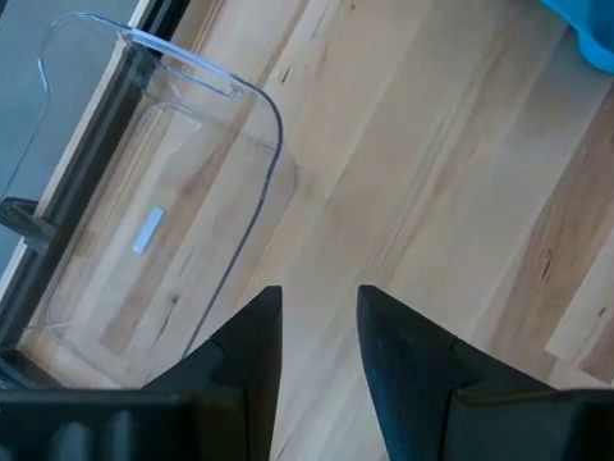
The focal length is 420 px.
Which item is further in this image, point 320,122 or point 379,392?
point 320,122

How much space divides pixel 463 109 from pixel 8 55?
1700mm

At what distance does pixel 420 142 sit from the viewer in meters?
0.308

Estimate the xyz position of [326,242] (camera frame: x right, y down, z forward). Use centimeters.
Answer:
(1.4, 0.9, 31.4)

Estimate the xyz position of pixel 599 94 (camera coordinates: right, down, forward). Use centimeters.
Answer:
(19.9, -9.3, 29.1)

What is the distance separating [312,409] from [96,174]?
260 mm

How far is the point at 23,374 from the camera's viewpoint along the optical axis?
32.9cm

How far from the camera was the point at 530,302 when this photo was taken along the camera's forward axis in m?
0.289

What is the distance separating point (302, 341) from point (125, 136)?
22.6 cm

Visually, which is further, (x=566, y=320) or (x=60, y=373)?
(x=60, y=373)

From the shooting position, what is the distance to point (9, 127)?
54.83 inches

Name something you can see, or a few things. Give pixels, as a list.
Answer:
- clear basket (145, 218)

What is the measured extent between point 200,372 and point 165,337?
29.2 cm

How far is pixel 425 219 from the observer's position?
0.996ft

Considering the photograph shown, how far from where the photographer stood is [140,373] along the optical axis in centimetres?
33.1

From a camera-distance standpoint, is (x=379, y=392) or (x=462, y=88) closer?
(x=379, y=392)

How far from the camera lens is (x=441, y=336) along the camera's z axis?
7.7cm

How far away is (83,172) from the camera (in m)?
0.336
